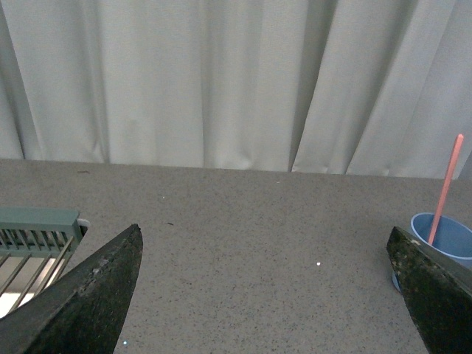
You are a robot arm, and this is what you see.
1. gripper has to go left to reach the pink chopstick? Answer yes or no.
No
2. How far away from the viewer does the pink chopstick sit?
About 35.3 cm
